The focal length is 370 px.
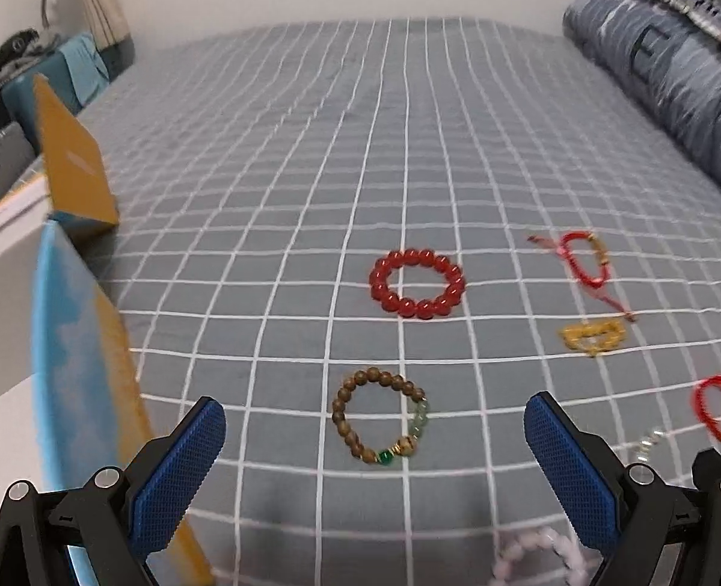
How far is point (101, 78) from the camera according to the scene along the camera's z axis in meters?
0.823

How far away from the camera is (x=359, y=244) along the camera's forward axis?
1.066 ft

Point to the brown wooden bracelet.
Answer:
[380, 425]

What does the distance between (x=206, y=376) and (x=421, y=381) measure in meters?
0.148

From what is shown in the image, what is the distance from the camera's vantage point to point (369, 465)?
0.198 meters

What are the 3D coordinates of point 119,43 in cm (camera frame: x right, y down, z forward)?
(-84.7, -86.8, 85.5)

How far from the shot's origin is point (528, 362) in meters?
0.234

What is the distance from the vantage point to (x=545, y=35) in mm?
803

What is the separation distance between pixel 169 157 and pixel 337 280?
0.400 m

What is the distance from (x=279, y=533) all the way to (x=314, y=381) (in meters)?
0.101

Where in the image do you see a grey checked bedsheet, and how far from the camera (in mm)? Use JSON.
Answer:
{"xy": [316, 157], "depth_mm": 444}

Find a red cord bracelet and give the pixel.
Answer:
(582,260)

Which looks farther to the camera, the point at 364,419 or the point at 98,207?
the point at 98,207

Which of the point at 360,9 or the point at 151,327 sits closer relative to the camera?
the point at 151,327

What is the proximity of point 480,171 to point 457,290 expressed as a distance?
8.26 inches

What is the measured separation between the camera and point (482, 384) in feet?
0.742

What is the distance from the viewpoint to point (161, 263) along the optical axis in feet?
1.049

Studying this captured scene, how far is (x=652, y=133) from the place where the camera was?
53.2 centimetres

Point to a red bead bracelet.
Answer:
(415,283)

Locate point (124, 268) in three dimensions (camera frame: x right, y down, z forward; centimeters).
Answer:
(-23.9, -2.6, 31.9)
